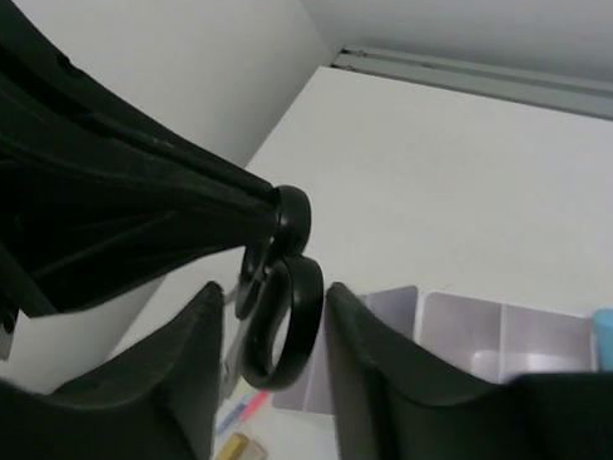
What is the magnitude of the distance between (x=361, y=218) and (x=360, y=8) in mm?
325

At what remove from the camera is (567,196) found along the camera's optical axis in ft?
1.524

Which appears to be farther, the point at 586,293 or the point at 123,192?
the point at 586,293

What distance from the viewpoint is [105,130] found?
14.0 cm

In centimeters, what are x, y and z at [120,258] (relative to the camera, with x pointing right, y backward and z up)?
(-6.1, -15.9, -0.9)

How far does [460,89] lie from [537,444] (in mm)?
623

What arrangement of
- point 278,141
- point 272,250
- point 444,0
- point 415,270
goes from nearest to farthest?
1. point 272,250
2. point 415,270
3. point 444,0
4. point 278,141

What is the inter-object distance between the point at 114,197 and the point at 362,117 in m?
0.538

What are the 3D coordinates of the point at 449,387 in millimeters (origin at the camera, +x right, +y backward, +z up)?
(20, -72, -23)

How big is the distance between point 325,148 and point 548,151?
26.3 cm

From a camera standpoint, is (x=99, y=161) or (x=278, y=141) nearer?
(x=99, y=161)

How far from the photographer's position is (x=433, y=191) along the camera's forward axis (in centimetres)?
53.6

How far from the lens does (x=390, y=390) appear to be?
7.0cm

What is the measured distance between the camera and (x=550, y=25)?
521 mm

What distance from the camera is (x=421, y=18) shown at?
63.1cm

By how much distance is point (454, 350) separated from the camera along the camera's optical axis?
0.372m

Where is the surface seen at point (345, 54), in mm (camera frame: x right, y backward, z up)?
(59, -748, 268)

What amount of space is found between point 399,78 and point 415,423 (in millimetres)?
665

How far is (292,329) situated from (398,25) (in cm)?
63.5

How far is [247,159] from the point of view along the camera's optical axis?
81.9cm

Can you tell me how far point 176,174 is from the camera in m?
0.147

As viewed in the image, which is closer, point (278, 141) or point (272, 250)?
point (272, 250)

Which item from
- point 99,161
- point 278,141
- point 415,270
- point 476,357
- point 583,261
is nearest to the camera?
point 99,161
